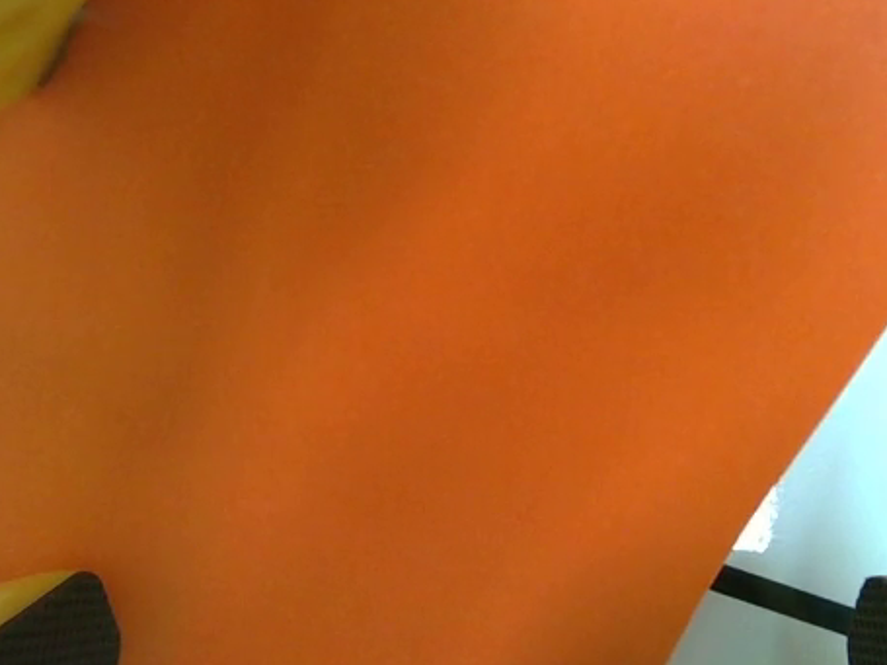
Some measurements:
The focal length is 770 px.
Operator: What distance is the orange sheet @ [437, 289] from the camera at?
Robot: 10.7 cm, roughly.
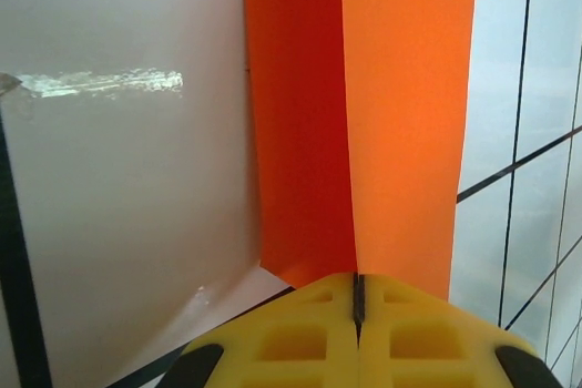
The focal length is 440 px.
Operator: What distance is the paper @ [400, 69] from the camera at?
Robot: 11.3 cm, roughly.
